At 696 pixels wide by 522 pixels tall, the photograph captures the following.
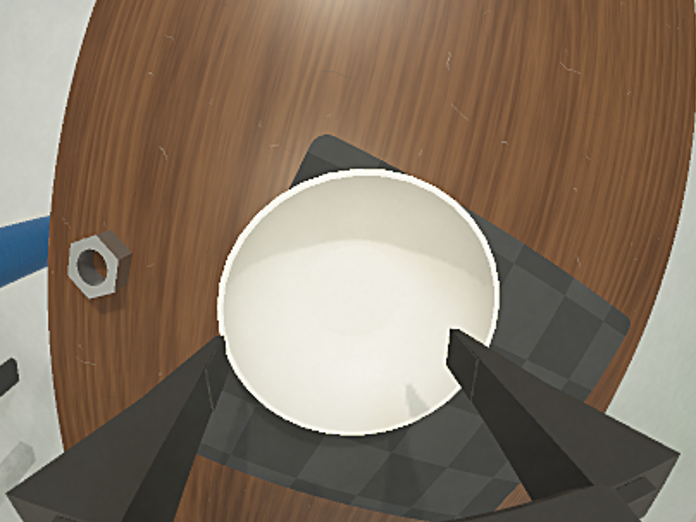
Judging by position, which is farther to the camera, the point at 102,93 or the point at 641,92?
the point at 641,92

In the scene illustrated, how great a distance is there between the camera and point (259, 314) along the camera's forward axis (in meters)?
0.22

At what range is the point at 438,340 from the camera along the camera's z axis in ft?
0.76

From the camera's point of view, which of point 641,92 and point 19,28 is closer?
point 641,92

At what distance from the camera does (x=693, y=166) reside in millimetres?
1154

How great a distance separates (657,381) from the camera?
55.40 inches

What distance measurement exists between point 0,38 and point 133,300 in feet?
4.95

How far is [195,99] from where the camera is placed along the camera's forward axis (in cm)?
20.2

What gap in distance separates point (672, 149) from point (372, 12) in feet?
0.93

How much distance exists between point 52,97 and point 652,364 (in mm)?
2700

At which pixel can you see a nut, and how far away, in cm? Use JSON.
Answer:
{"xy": [88, 271], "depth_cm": 21.1}

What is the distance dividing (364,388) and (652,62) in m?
0.36

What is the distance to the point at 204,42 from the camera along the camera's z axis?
0.19 meters

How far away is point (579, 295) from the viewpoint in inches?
10.22

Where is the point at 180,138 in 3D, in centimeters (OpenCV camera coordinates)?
(-10.3, -7.6, 20.7)

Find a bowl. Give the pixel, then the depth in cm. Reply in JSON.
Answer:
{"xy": [355, 300], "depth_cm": 23.8}

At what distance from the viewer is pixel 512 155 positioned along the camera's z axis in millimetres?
230

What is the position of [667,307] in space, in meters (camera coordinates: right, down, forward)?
(1.489, 0.211, 1.300)
